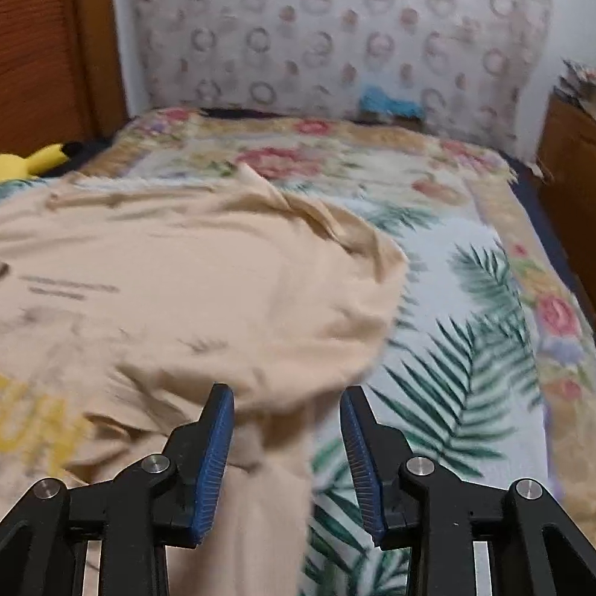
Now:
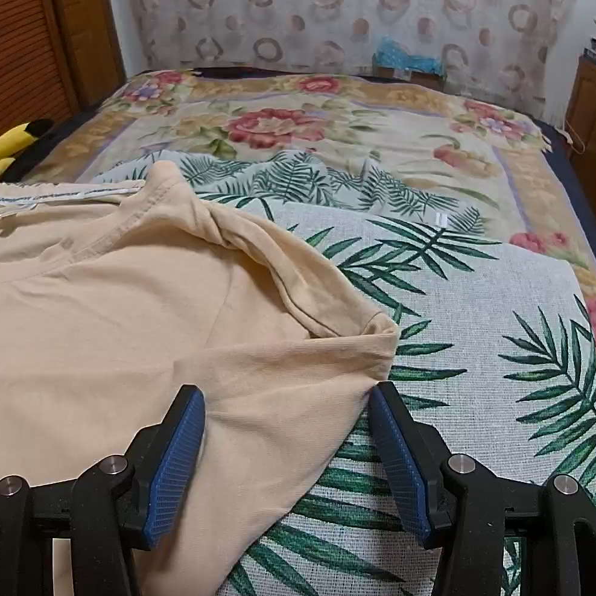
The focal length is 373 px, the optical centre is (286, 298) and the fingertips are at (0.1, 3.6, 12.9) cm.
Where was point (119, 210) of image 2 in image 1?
[215, 194]
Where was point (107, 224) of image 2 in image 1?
[209, 200]
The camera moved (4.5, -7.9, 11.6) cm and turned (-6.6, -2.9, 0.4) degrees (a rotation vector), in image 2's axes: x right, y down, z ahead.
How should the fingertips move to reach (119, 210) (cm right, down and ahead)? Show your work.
In image 1: (215, 194)
Lens distortion: too large to triangulate
Estimated depth ≈ 18.5 cm
Right of the camera ≈ -9.1 cm
Down from the camera ≈ -4.8 cm
From the fingertips = (right, down, depth) - fingertips = (-9.1, -4.8, 18.5) - (0.1, 3.6, 12.9) = (-9.2, -8.4, 5.6) cm
Between the fingers? no
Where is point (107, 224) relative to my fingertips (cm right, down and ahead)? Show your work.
In image 1: (209, 200)
Lens distortion: too large to triangulate
Estimated depth ≈ 18.2 cm
Right of the camera ≈ -9.7 cm
Down from the camera ≈ -4.0 cm
From the fingertips = (right, down, depth) - fingertips = (-9.7, -4.0, 18.2) - (0.1, 3.6, 12.9) = (-9.8, -7.6, 5.3) cm
Between the fingers? no
